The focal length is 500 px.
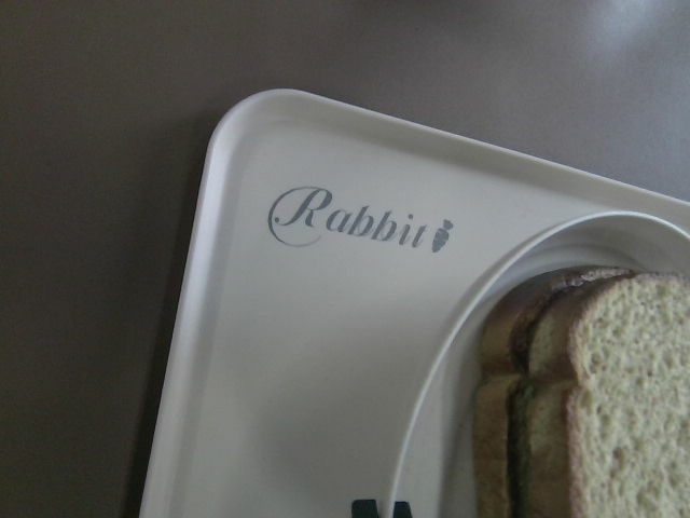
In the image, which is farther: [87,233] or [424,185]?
[424,185]

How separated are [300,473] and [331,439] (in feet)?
0.06

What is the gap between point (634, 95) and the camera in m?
0.29

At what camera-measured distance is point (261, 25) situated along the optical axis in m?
0.22

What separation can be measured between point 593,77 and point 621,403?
0.20 metres

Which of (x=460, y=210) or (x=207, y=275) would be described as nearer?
(x=207, y=275)

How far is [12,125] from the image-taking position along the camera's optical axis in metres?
0.19

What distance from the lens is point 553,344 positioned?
0.16 m

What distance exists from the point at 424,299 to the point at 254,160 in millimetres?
98

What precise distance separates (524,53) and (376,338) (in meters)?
0.17

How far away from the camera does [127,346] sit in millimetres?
194

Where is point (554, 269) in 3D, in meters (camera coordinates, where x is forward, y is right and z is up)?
(0.186, 0.078, -0.003)

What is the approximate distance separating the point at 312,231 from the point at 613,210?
0.583ft

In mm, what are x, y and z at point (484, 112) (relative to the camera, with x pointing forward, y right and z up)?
(257, 71, 76)

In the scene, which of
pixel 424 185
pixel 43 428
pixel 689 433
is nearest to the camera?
pixel 689 433

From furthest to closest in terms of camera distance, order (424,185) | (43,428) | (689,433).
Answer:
(424,185) > (43,428) > (689,433)

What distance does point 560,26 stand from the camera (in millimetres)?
278

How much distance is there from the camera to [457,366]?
0.566 ft

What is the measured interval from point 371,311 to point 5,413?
0.473ft

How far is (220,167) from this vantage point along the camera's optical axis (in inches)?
8.07

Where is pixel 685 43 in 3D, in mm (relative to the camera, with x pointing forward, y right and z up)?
(311, 212, 136)

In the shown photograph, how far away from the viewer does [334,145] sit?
0.737 feet
